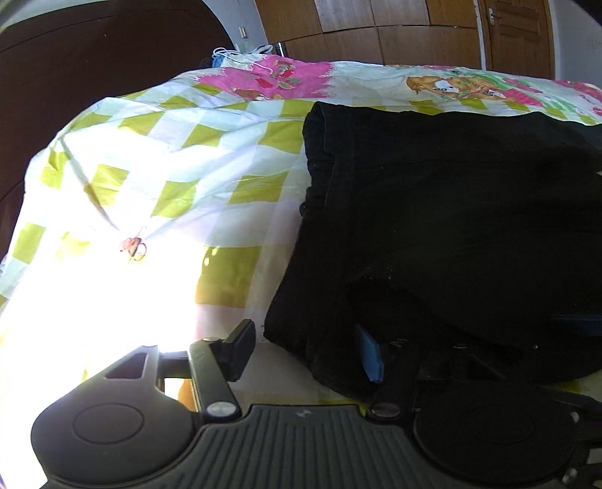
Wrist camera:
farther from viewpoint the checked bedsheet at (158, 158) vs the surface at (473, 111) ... surface at (473, 111)
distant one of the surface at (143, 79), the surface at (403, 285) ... surface at (143, 79)
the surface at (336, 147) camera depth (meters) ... 0.267
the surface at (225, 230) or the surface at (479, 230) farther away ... surface at (225, 230)
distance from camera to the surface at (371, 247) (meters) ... 0.184
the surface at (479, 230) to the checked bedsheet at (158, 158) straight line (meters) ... 0.365
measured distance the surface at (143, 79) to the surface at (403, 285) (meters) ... 0.865
